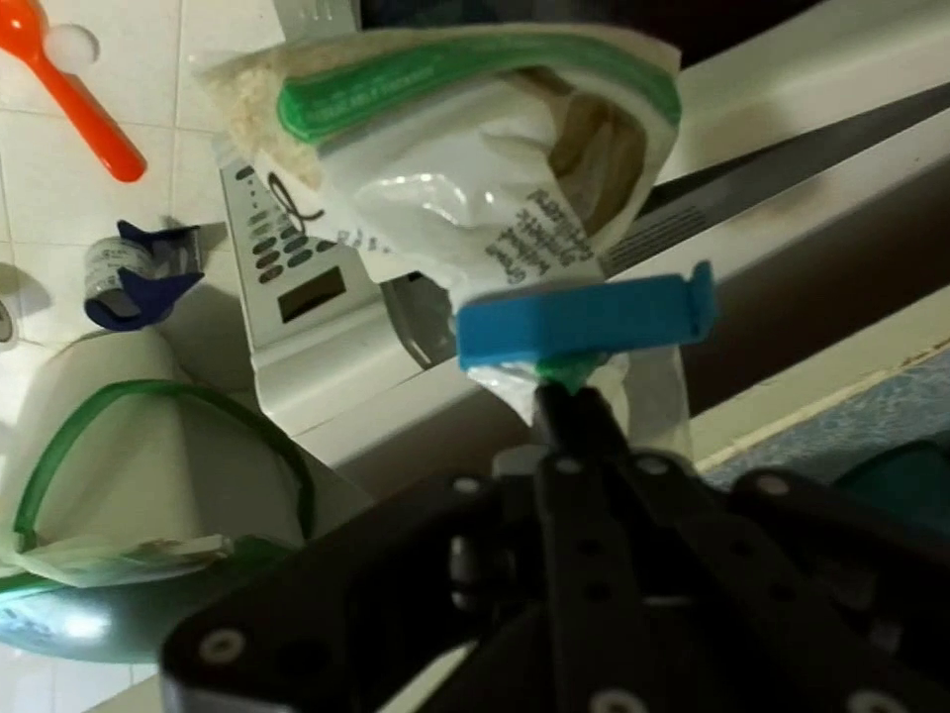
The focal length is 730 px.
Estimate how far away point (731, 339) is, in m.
0.416
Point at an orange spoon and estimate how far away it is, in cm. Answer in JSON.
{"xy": [78, 108], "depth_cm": 46.6}
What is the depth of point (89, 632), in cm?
50.2
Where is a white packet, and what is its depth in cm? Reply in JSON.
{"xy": [428, 204], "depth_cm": 15.1}
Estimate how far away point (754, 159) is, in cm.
35.7
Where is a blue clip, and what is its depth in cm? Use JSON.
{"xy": [577, 319], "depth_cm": 15.3}
